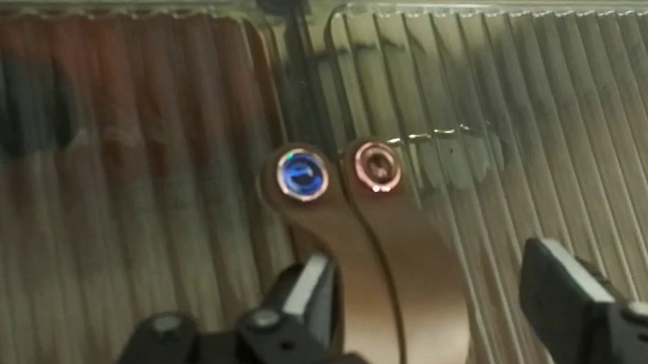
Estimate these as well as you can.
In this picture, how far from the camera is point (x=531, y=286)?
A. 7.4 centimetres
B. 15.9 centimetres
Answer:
B
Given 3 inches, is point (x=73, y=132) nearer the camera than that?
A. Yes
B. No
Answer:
B
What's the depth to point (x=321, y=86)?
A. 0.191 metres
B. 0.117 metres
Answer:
A
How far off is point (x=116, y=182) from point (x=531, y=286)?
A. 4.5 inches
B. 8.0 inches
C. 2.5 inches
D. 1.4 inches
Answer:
A
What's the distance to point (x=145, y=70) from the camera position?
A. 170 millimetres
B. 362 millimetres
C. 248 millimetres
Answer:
A
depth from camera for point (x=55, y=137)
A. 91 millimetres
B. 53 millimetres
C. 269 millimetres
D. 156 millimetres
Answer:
D
